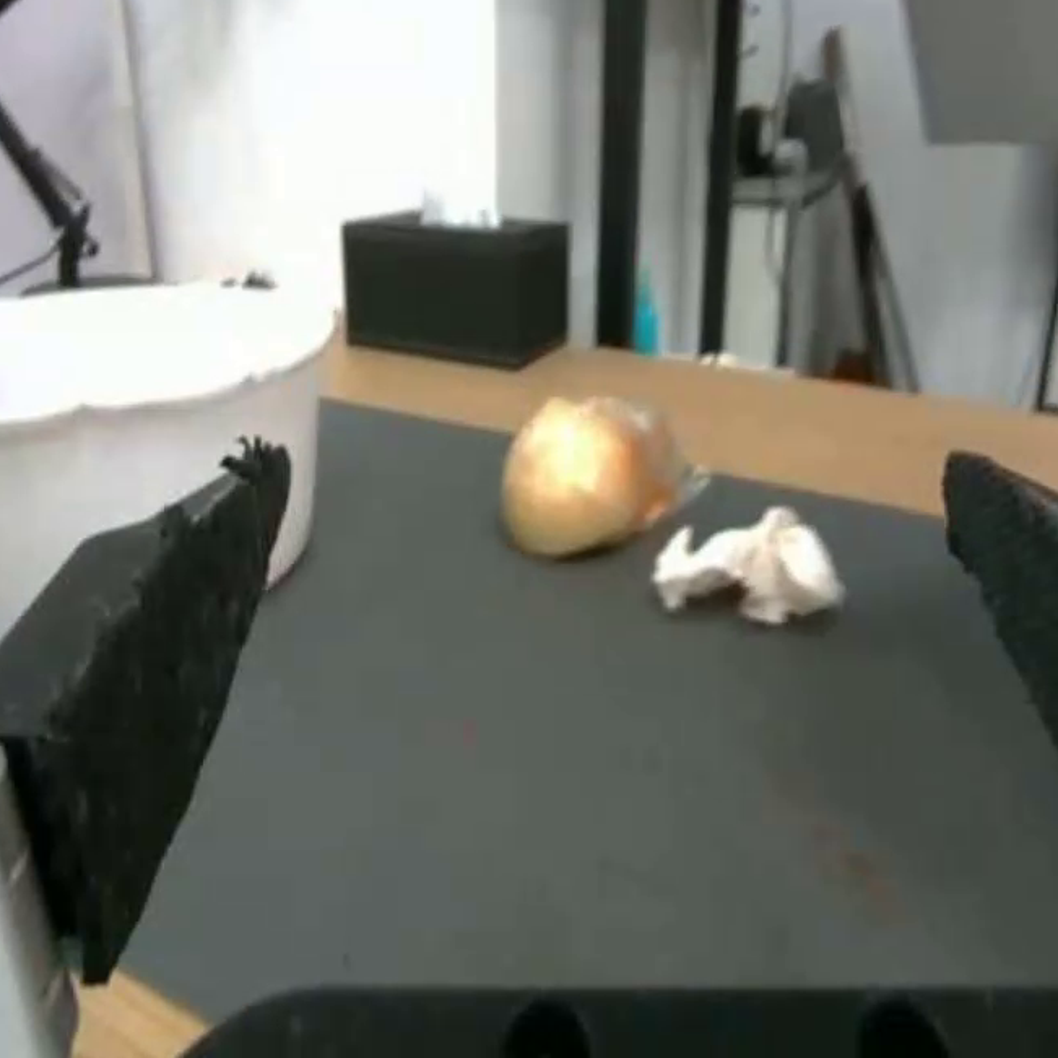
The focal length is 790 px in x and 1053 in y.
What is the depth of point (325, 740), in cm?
31.6
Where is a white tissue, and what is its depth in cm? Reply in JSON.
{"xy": [779, 559], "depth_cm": 37.7}
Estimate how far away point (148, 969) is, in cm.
23.7
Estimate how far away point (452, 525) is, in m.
0.474
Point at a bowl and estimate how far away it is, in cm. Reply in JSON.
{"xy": [10, 429], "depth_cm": 30.0}
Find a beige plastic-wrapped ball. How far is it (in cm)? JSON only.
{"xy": [584, 486], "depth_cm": 42.1}
